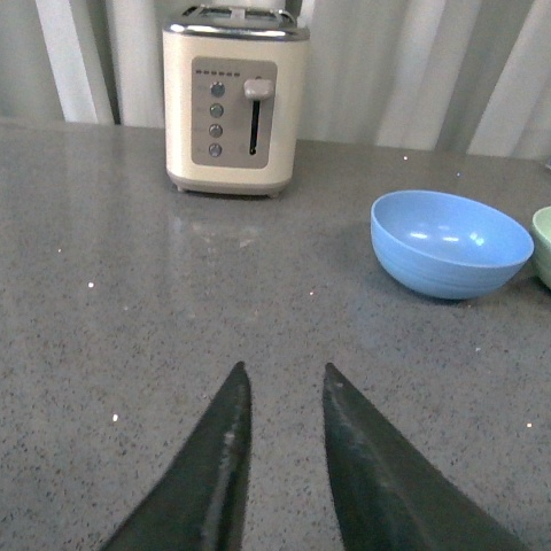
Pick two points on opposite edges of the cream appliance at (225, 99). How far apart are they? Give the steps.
Actual size ≈ 14.3 cm
Opposite edges: (164, 96), (300, 103)
Size in the image = √((300 - 164)² + (103 - 96)²) = 136 px
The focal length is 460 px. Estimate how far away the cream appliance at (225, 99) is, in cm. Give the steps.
Distance from the camera = focal length × actual size / size in the image = 460 × 14.3 / 136 = 48.4 cm
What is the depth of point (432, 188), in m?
0.618
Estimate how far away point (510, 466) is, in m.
0.264
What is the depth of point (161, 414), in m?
0.281
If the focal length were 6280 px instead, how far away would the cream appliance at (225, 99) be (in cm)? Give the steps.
Distance from the camera = focal length × actual size / size in the image = 6280 × 14.3 / 136 = 660.3 cm
